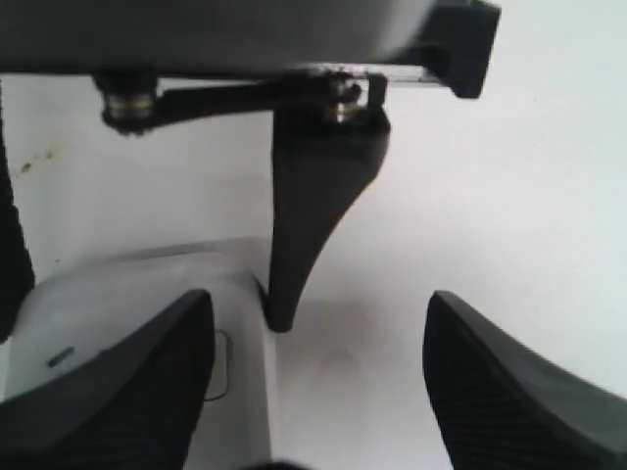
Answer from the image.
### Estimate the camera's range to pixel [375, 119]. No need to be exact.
10 centimeters

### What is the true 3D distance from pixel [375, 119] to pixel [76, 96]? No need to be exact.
16 centimeters

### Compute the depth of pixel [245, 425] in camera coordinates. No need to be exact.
13 centimeters

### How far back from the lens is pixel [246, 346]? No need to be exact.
13 centimeters

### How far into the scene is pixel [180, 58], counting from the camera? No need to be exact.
7 centimeters

